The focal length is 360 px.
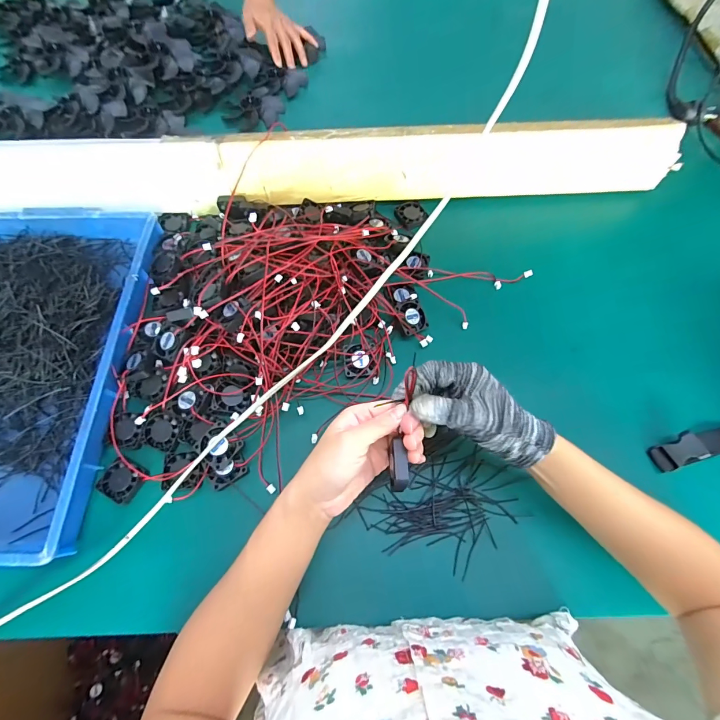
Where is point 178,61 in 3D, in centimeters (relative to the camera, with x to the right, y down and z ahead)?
(-32.5, -53.5, 65.3)

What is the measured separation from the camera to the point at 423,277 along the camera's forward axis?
19.74 inches

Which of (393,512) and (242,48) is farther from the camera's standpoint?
(242,48)

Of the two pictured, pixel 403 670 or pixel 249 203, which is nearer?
pixel 403 670

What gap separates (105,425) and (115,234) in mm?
287

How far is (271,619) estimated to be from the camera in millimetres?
316

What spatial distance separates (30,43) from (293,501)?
3.262 ft

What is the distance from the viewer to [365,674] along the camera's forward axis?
0.236 meters

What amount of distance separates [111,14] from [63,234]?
583 mm

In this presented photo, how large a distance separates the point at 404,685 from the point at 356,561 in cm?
14.8

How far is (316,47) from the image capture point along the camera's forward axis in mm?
708

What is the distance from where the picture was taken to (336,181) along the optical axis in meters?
0.518

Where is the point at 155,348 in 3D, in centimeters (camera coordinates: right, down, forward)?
(-24.0, -1.4, 42.8)

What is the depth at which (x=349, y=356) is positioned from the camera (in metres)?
0.439

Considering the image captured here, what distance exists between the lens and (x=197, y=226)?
0.528 metres

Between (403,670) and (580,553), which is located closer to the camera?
(403,670)

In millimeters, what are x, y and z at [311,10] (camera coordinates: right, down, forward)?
(-113, -805, 840)

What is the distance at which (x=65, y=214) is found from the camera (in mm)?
503

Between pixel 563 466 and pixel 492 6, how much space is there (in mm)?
1049

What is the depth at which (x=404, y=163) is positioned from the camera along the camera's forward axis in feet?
1.650

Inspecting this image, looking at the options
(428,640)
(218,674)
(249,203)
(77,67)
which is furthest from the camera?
(77,67)

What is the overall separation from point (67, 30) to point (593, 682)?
1.155 m

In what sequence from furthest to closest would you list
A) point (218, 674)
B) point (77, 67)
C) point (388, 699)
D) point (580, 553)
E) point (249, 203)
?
1. point (77, 67)
2. point (249, 203)
3. point (580, 553)
4. point (218, 674)
5. point (388, 699)
